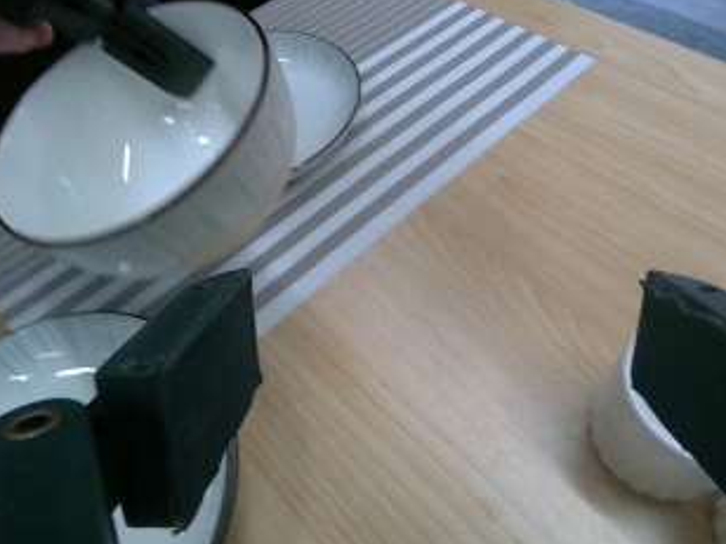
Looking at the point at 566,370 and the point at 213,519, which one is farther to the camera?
the point at 566,370

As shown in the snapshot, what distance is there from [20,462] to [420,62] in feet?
1.41

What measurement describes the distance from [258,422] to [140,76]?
17.8 cm

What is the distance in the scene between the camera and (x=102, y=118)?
23.6cm

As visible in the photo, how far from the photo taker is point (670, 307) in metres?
0.08

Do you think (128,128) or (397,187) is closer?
(128,128)

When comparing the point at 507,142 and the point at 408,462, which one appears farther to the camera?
the point at 507,142

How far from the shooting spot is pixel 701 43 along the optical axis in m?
1.35

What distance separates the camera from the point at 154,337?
0.07 metres

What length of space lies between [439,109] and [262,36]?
22.9cm

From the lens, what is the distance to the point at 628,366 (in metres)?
0.19

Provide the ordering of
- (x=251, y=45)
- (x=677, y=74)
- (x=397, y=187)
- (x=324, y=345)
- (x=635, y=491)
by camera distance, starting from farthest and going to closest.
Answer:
(x=677, y=74)
(x=397, y=187)
(x=324, y=345)
(x=635, y=491)
(x=251, y=45)

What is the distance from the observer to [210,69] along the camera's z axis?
0.758 ft

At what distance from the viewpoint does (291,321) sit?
30.5 cm

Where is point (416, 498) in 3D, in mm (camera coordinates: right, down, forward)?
(25, 107, 241)

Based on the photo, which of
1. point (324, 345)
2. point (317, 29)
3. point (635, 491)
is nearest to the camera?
point (635, 491)

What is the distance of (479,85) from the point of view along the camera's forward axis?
0.40m

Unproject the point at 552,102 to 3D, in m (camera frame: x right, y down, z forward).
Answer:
(0.145, -0.129, 0.380)

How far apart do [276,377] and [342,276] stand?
0.07 meters

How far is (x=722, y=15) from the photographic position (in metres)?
1.39

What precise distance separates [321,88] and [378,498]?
0.998 feet

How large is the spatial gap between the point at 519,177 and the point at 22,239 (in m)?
0.28

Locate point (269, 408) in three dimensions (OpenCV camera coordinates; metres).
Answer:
(-0.049, 0.073, 0.277)
